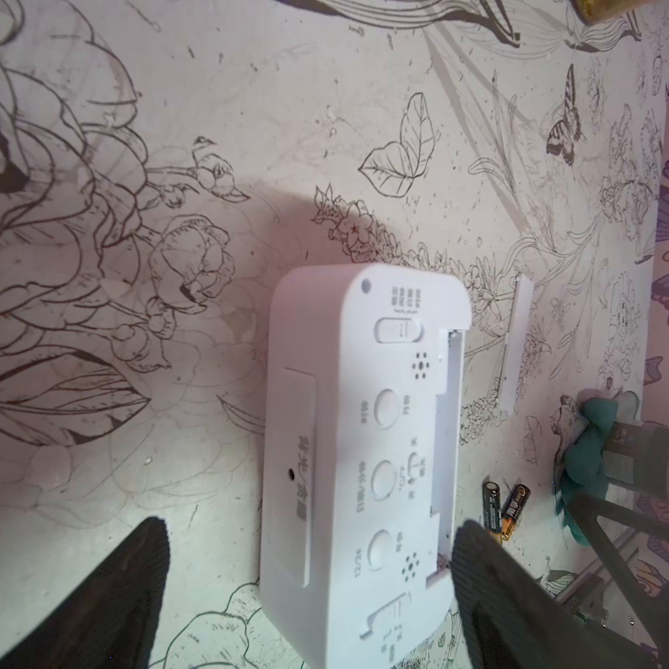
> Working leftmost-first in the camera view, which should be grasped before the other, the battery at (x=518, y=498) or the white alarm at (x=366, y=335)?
the white alarm
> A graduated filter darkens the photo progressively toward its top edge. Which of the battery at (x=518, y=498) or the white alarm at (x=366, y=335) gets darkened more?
the white alarm
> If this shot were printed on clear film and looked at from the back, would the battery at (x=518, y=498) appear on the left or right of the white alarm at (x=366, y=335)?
left
